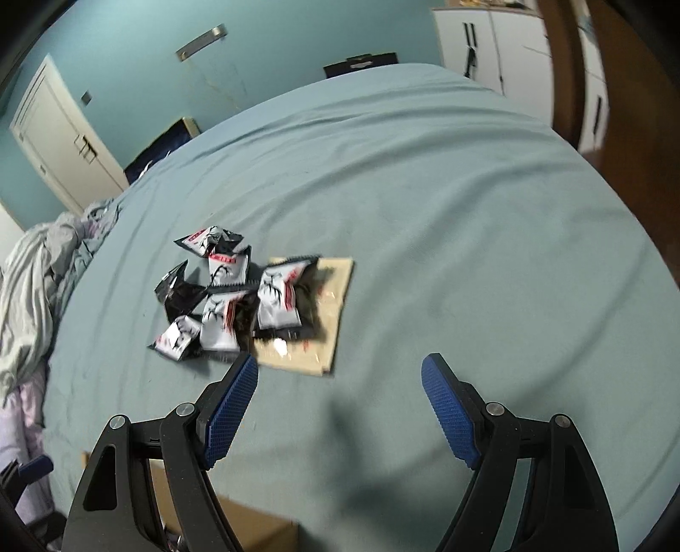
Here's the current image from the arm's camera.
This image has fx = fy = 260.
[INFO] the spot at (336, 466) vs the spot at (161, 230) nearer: spot at (336, 466)
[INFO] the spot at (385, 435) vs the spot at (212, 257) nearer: spot at (385, 435)
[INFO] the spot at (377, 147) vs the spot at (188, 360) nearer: spot at (188, 360)
